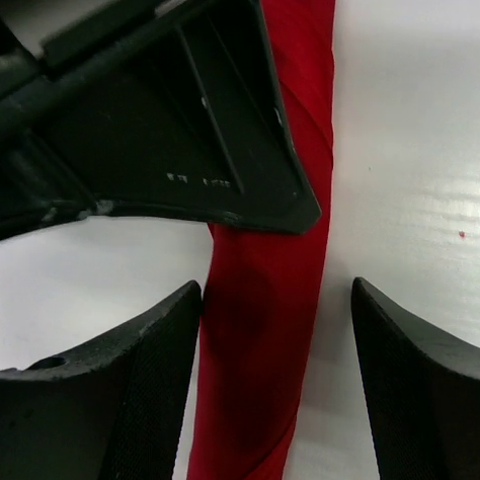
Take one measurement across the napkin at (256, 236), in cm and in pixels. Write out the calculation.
Physical span ≈ 4.3 cm
Edges: (211, 232), (326, 243)
Span in pixels = sqrt((326 - 211)^2 + (243 - 232)^2) = 116 px
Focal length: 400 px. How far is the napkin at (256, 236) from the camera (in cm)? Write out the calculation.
Depth = focal length * physical span / span in pixels = 400 * 4.3 / 116 = 14.8 cm
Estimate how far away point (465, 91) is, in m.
0.147
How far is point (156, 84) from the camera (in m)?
0.093
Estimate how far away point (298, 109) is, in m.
0.138
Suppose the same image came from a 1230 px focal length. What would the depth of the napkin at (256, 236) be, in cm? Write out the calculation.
Depth = focal length * physical span / span in pixels = 1230 * 4.3 / 116 = 45.6 cm
